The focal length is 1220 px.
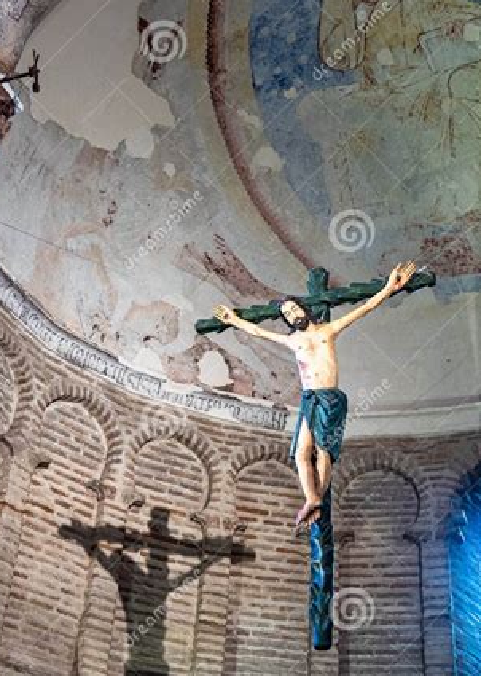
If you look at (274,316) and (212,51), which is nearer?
(274,316)

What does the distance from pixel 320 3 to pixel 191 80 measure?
5.66 feet

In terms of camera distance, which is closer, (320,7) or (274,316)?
(274,316)

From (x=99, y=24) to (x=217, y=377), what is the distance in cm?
391

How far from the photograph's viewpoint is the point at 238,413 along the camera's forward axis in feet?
43.4

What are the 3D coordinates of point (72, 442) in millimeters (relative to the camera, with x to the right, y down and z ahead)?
(-1666, 1035, 12109)

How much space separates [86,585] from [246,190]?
189 inches

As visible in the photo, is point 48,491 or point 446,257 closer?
point 48,491

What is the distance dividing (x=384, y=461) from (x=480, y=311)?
212 centimetres

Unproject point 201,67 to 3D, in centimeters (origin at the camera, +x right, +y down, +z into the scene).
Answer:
(-43, -295, 1333)

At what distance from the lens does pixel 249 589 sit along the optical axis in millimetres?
12425

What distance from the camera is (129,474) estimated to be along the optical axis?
40.4ft

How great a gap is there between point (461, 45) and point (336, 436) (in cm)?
667

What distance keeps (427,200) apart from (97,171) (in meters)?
3.86

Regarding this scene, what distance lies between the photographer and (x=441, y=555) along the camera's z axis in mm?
12459

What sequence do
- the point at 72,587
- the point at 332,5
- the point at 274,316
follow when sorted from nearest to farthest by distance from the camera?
the point at 274,316, the point at 72,587, the point at 332,5

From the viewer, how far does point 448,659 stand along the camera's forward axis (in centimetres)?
1186

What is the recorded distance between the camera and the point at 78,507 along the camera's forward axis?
1190 cm

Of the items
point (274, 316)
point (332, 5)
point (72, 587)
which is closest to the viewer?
point (274, 316)

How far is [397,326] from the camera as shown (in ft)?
46.0

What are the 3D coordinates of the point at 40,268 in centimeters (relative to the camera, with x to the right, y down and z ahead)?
(-200, -69, 1220)

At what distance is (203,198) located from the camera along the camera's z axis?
13.5 meters

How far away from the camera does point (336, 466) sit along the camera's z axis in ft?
43.4
